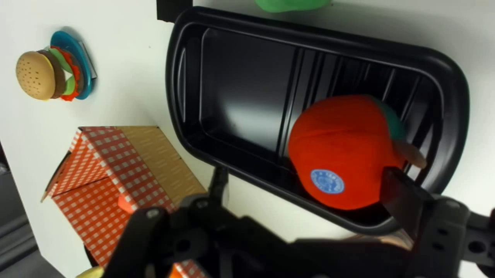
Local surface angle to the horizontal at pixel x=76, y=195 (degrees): 80
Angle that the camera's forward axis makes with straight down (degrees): 40
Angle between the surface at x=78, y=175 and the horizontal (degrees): 78
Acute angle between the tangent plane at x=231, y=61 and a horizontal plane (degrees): 2
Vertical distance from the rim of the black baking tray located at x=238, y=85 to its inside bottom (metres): 0.029
